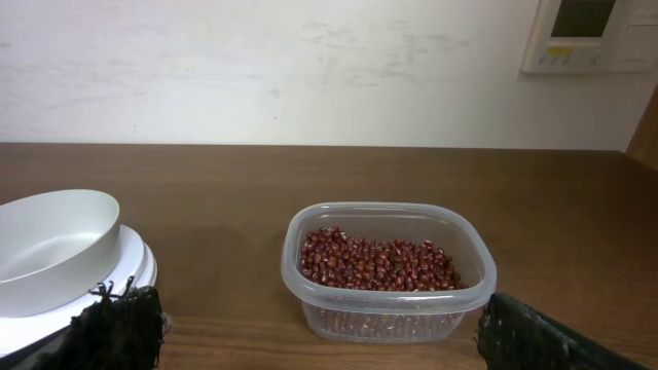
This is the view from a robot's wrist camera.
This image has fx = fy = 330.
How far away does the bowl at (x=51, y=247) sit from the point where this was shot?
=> approximately 30.4 cm
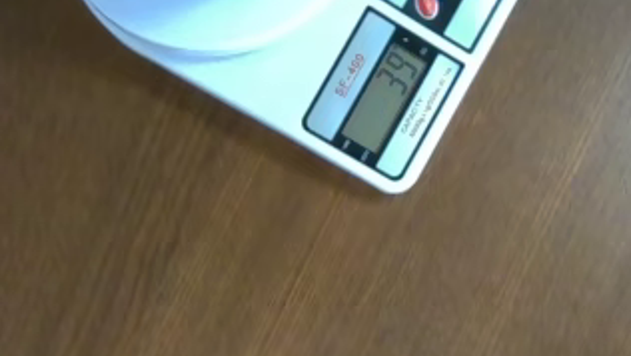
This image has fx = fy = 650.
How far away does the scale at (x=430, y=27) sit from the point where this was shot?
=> approximately 32.1 cm
